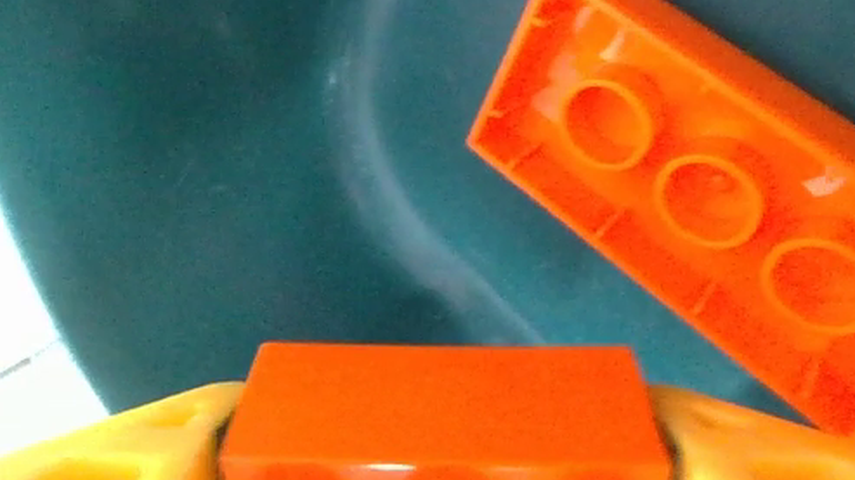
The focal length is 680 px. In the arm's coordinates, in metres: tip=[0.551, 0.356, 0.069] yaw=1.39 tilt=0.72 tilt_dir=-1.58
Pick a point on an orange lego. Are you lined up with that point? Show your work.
Orange lego: at (437, 418)
Spot straight below the gripper: (446, 415)
Error right in the picture ≈ 0.007 m
Error up in the picture ≈ 0.017 m
Picture right, in the arm's axes = (cos(yaw), sin(yaw)) = (cos(1.39), sin(1.39)) = (0.180, 0.984)
Picture up, in the arm's axes = (-sin(yaw), cos(yaw)) = (-0.984, 0.180)
Move = error right × picture right + error up × picture up = 0.007 × (0.180, 0.984) + 0.017 × (-0.984, 0.180) = (-0.015, 0.010) m
Goal = tip + move = (0.551, 0.356) + (-0.015, 0.010) = (0.536, 0.366) m
Length of the move = √((-0.015)² + 0.010²) = 0.018 m
Lined up (within 0.02 m)? 0.018 < 0.02, so yes
